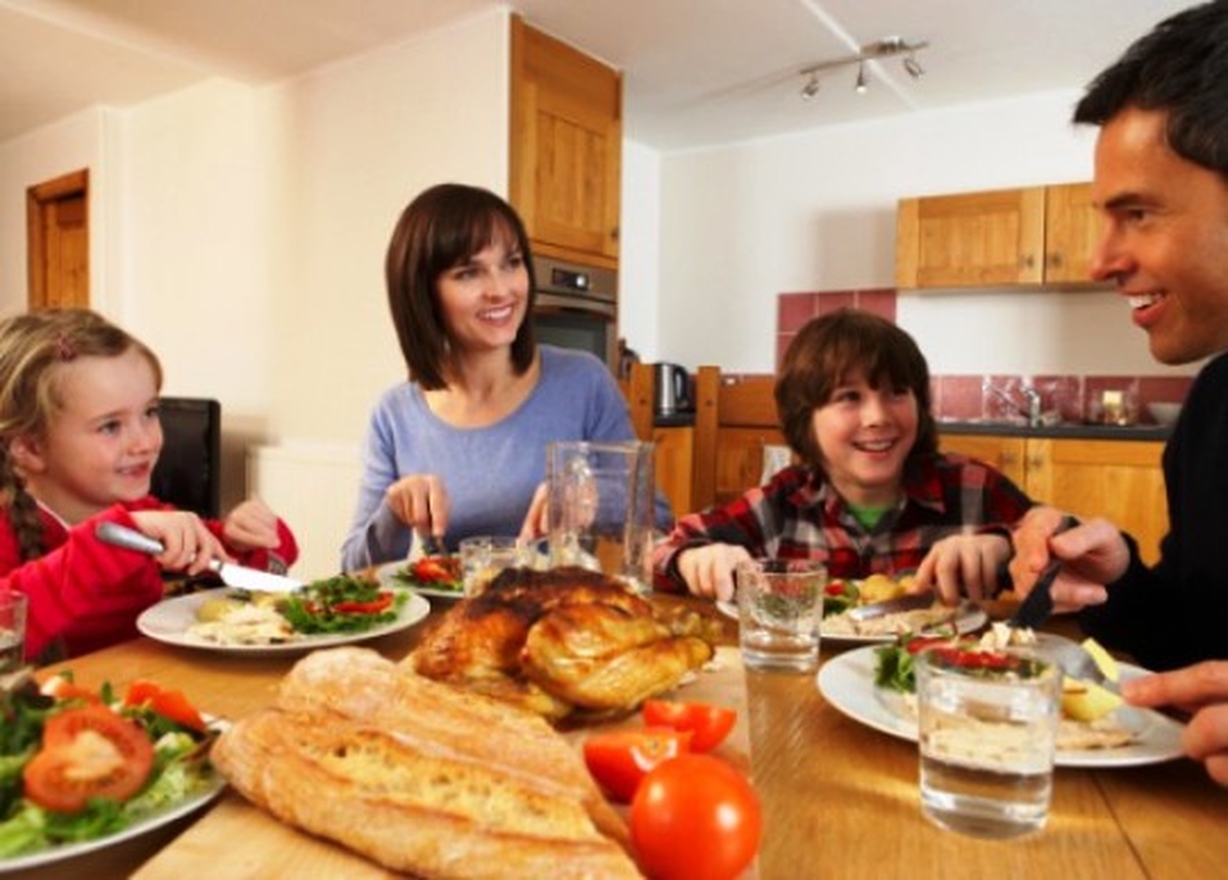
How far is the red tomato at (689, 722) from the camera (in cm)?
67.9
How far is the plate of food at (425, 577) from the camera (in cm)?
133.9
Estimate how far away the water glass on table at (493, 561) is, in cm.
116.6
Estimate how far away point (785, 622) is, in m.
0.970
